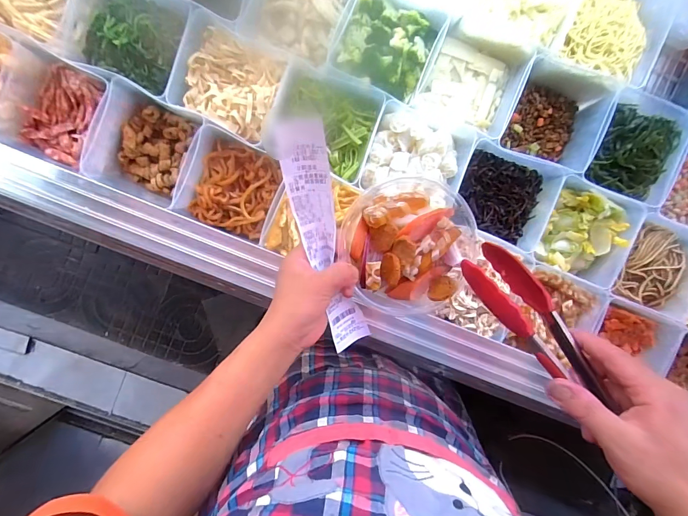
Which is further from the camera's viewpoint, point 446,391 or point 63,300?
point 63,300

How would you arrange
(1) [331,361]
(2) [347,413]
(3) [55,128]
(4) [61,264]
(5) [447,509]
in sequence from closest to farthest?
(5) [447,509] → (2) [347,413] → (1) [331,361] → (3) [55,128] → (4) [61,264]

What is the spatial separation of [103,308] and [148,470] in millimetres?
1265

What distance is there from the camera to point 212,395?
1.193 feet

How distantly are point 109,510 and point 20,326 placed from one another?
1315 mm

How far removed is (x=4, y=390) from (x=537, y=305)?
5.077ft

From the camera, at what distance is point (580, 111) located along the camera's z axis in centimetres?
73.3

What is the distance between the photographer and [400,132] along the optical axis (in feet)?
2.22

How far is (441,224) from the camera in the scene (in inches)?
16.75

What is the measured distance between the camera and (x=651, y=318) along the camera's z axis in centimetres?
76.8

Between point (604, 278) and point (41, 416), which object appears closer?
point (604, 278)

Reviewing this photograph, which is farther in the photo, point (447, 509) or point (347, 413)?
point (347, 413)

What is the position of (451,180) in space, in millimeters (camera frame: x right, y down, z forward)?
(216, -156, 714)

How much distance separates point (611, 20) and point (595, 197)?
12.00 inches

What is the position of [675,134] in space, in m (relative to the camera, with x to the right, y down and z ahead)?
(0.627, -0.233, 0.676)

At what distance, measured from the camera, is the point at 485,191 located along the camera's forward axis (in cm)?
72.3

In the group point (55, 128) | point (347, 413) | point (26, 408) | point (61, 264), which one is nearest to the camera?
point (347, 413)

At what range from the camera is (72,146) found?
25.11 inches

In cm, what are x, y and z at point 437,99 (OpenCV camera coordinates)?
(18.5, -31.1, 70.1)

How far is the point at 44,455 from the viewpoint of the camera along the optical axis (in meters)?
1.14

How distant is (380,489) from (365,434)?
6.1cm

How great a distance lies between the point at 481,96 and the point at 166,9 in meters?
0.58

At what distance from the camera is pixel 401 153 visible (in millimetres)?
696
